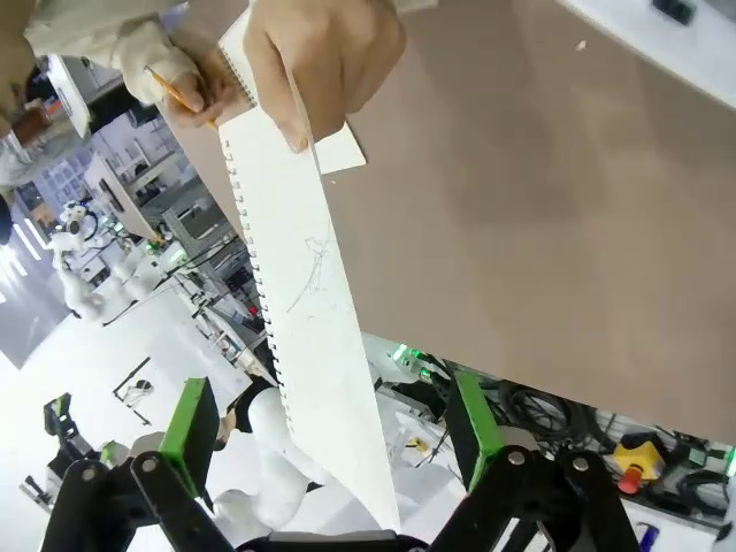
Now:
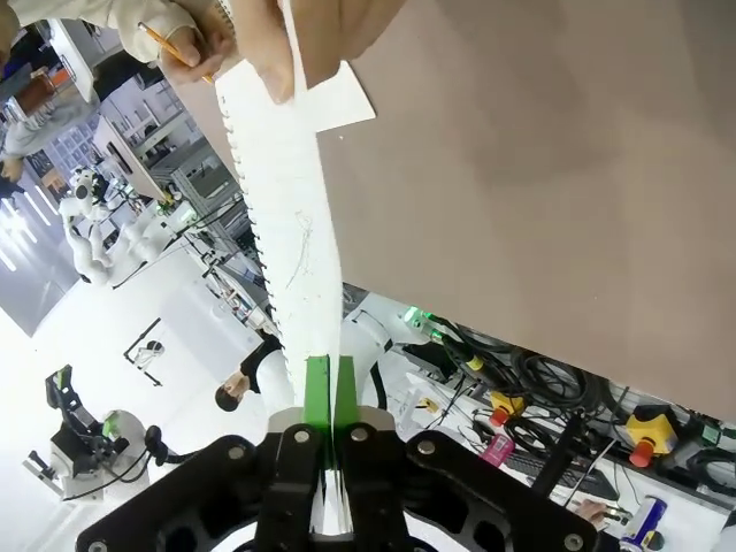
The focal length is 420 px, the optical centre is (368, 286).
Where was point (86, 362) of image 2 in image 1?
[80, 395]
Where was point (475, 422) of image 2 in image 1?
hidden
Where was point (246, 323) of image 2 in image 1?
[235, 364]
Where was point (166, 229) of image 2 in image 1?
[156, 268]
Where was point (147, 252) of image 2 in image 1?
[138, 291]
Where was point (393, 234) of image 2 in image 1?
[383, 275]
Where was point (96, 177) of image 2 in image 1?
[88, 213]
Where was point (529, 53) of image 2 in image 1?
[508, 105]
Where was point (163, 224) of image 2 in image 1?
[154, 264]
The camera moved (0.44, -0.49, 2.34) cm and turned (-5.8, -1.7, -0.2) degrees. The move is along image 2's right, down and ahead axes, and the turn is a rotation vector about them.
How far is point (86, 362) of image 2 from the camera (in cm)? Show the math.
Match in image 1: (80, 395)
Lens distortion: too large to triangulate
Depth by eye ≈ 236.2 cm
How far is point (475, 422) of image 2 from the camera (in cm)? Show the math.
Match in image 1: hidden, so can't triangulate
Depth by eye ≈ 114.0 cm
